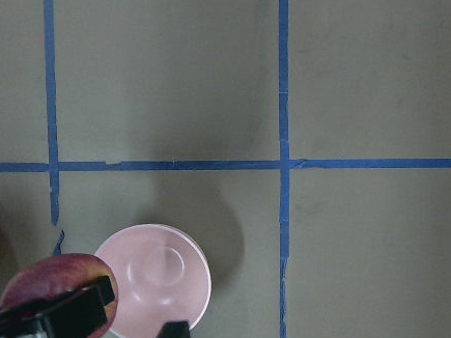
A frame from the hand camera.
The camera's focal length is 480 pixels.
From the fingertips, how far forward (along the gripper axis) is the small pink bowl at pixel (159, 268)? Use mm. 355 millimetres in the pointing direction.
Lateral offset, tool tip to the dark red apple? Use mm. Around 200 millimetres to the left.
how far in front of the tool tip is the dark red apple, along the approach
Use mm. Approx. 199 millimetres.
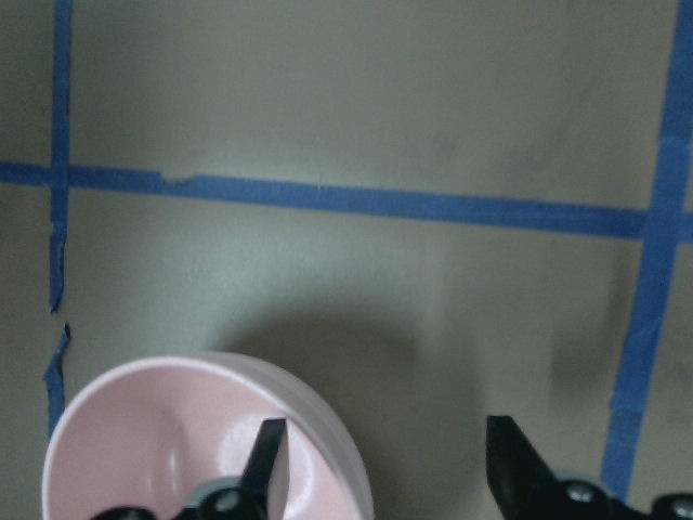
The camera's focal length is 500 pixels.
From the fingertips, how far forward (along the gripper axis) is the small pink bowl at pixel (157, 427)? Use mm. 48 millimetres in the pointing direction.
Lateral offset, tool tip to the small pink bowl? Use mm. Around 92 millimetres to the left.
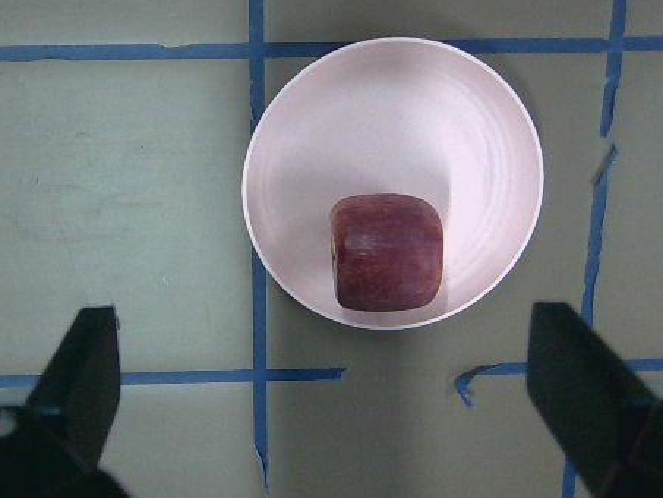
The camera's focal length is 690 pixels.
From the fingertips, how far forward (along the gripper axis) is the dark red apple? Use mm. 237 millimetres in the pointing direction.
Lateral offset, tool tip to the dark red apple? Use mm. Around 50 millimetres to the right.
